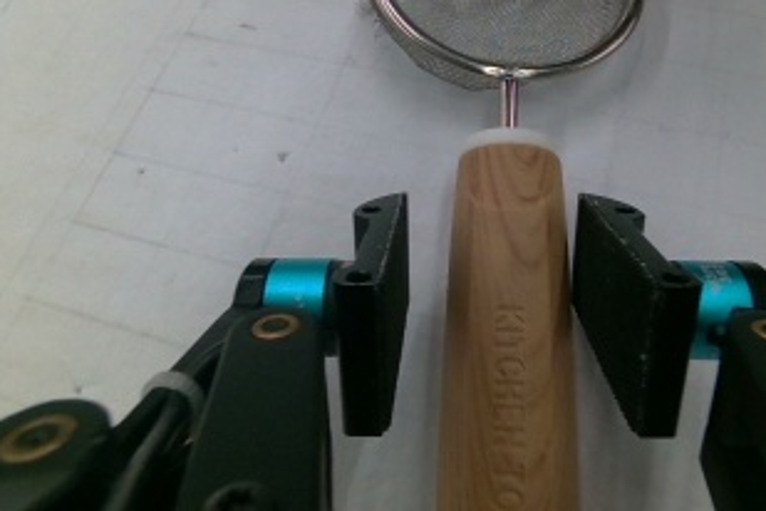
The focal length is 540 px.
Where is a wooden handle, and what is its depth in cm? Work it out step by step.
Position in the image: (509, 395)
Endpoints: (447, 327), (568, 327)
Span in pixels = 568 - 447 = 121 px
Actual span ~ 1.9 cm
Depth = focal length * actual span / span in pixels = 540 * 1.9 / 121 = 8.5 cm
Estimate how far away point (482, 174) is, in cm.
9.6
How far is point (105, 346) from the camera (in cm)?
11.4
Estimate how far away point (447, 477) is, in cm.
7.7
